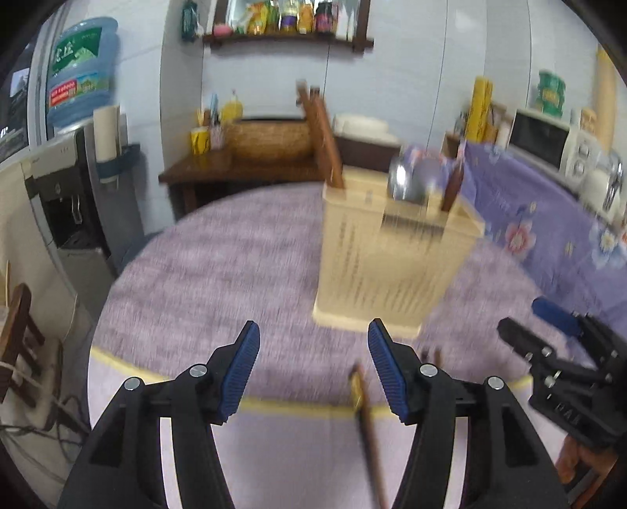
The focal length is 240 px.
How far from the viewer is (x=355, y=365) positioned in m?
0.23

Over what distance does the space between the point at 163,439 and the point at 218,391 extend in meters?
0.17

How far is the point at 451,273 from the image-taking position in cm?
19.8

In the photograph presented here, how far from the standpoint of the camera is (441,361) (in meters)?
0.24

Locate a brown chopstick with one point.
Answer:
(370, 439)

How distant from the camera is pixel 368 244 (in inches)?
7.72

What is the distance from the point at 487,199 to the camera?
786 mm

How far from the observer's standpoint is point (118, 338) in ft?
0.68

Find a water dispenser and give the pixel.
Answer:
(78, 188)

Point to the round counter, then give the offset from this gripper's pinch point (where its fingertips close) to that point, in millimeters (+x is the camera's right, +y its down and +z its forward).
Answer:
[204,266], offset (-160, -29, 196)

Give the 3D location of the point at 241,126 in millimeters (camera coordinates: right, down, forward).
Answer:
(-230, -434, 652)

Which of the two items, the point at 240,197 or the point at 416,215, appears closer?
the point at 416,215

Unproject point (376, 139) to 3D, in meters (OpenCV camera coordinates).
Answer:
(0.188, -0.369, 0.636)

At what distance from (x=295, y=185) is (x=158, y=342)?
0.48 meters

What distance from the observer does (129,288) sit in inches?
10.66

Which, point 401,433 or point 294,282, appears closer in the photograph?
point 401,433

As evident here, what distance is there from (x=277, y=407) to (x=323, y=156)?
23.9 centimetres

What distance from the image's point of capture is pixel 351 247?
20.4 centimetres

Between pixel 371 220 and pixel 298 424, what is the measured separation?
7.34 inches

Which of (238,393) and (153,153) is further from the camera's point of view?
(153,153)
